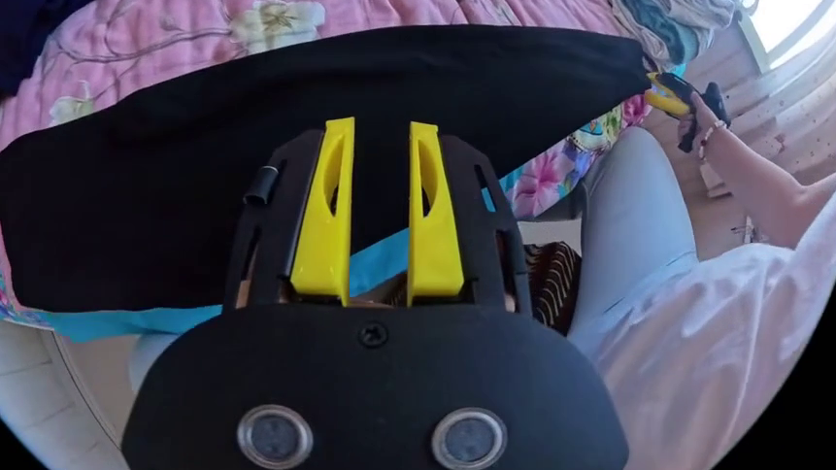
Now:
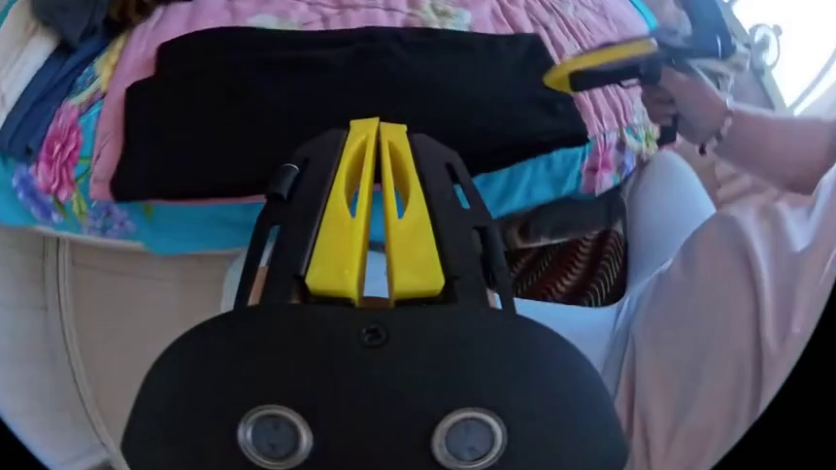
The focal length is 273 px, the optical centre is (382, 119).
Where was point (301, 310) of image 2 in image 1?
on the gripper
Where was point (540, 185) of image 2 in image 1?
hidden
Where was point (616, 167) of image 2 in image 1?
[564, 176]
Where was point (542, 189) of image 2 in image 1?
hidden
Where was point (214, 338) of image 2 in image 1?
on the gripper
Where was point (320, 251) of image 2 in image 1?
moved
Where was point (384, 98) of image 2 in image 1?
[162, 208]
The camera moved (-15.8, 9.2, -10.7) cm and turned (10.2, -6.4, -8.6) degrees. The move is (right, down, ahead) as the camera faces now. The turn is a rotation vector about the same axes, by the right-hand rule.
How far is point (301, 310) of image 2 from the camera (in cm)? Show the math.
Match in image 1: it moves with the camera, so can't triangulate
Depth by eye ≈ 4.9 cm
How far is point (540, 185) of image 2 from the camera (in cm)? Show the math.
Match in image 1: hidden, so can't triangulate
Depth by eye ≈ 36.3 cm
